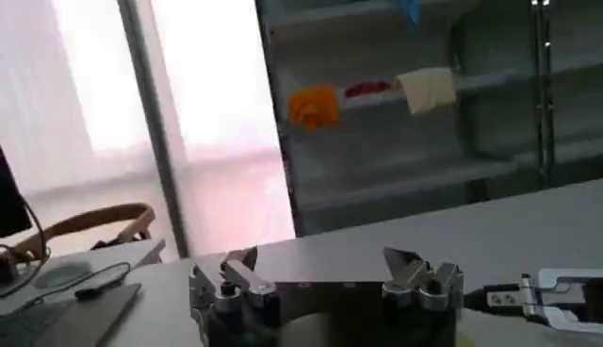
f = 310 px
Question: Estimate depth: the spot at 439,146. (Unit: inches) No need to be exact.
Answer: About 62in.

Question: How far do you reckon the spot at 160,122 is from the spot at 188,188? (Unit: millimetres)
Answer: About 399mm.

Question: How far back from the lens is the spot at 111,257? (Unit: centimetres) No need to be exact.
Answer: About 75cm.

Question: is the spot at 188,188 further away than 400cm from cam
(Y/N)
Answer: N.

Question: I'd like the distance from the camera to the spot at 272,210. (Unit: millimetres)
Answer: About 1800mm.

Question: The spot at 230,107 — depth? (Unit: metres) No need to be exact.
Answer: About 1.71m.

